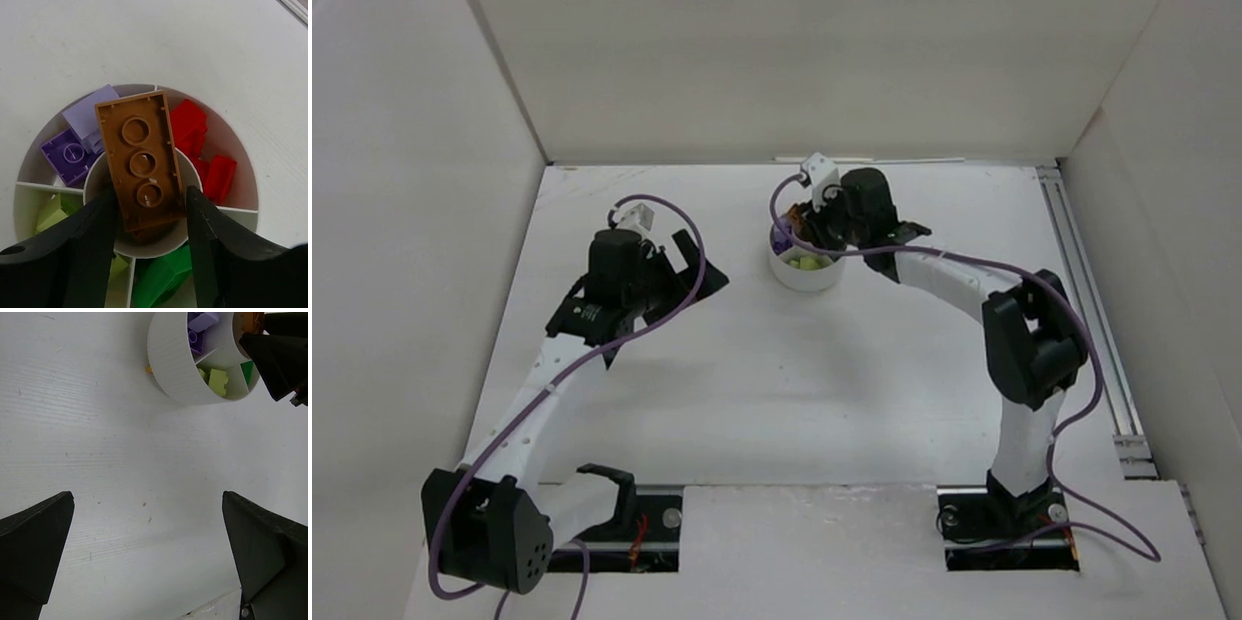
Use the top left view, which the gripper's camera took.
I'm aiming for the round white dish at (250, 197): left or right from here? It's right for the round white dish at (250, 197).
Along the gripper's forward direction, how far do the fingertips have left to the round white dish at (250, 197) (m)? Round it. 0.02 m forward.
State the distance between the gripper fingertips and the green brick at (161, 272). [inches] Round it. roughly 2 in
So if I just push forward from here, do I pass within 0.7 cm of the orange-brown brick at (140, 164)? no
